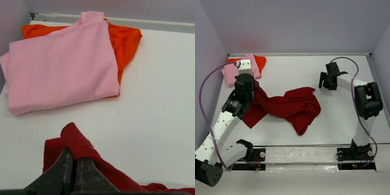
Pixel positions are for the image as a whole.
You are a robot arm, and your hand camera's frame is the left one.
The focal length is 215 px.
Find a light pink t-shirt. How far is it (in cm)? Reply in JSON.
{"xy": [58, 65], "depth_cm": 44.7}
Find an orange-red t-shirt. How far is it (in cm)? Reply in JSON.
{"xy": [126, 38], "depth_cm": 49.8}
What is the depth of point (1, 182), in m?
0.422
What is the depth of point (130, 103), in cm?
46.0
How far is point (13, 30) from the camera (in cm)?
56.8
